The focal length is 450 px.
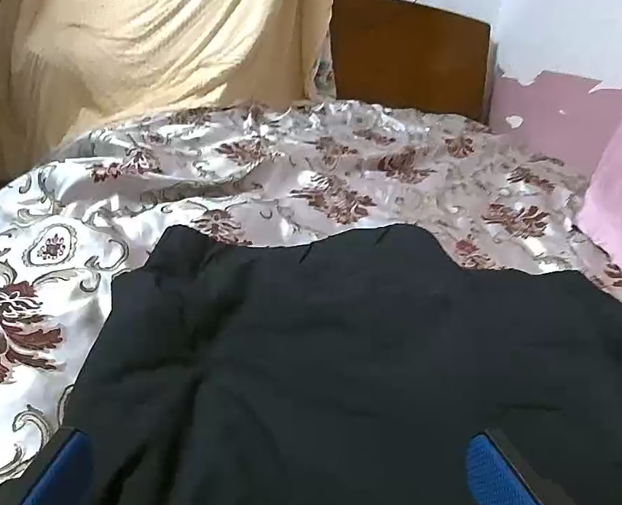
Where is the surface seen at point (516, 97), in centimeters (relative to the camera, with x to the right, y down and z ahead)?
(87.5, -67.9, 170.0)

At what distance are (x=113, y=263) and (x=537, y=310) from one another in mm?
427

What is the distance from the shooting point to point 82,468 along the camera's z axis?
9.3cm

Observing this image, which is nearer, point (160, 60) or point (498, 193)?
point (498, 193)

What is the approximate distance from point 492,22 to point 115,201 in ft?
6.244

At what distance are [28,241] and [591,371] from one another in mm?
591

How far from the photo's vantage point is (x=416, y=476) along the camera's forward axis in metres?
0.202

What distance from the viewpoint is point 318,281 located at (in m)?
0.320

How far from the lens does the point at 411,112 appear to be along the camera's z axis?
1732 millimetres

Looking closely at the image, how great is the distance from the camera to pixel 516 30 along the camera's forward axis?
65.23 inches

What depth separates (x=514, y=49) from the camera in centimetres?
169.1

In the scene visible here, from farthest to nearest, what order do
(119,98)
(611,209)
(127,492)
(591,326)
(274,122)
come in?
(274,122)
(119,98)
(611,209)
(591,326)
(127,492)

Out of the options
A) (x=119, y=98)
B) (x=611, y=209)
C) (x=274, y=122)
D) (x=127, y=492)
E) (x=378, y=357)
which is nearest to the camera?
(x=127, y=492)

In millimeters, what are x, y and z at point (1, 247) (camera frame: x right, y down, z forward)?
(-365, -16, 445)

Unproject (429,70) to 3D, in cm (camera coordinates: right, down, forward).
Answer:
(51.1, -79.1, 178.2)

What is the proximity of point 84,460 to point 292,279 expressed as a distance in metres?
0.230

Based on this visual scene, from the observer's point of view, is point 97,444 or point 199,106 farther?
point 199,106

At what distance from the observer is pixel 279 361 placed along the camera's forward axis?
0.262 m

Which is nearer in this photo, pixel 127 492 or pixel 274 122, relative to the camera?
pixel 127 492

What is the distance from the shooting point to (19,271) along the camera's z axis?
41.0cm

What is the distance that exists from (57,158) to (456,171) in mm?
894

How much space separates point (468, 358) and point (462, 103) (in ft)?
6.097

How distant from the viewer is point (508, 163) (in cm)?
124.6
